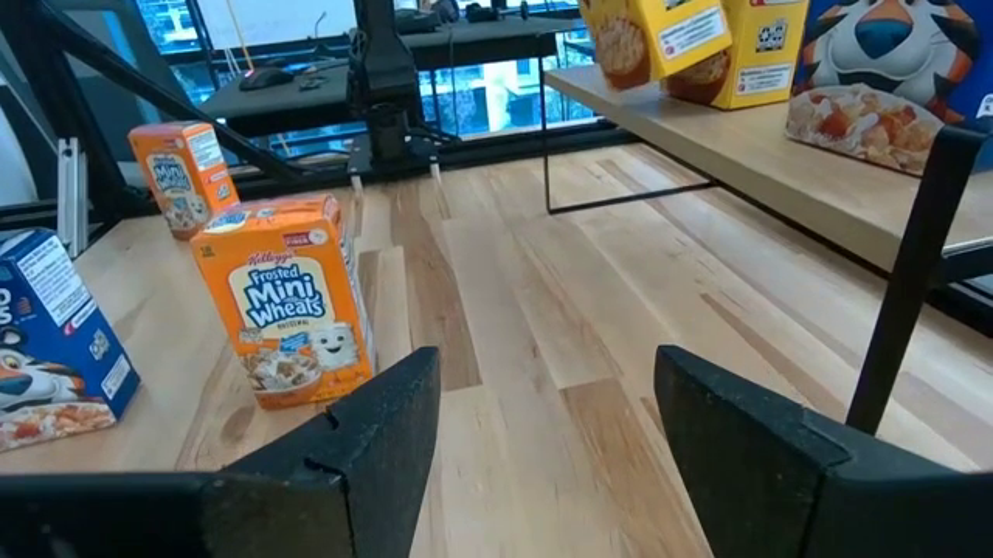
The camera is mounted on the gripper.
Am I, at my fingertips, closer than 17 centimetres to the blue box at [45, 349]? No
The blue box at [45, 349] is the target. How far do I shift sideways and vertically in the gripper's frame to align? 27.3 centimetres to the left, 8.1 centimetres down
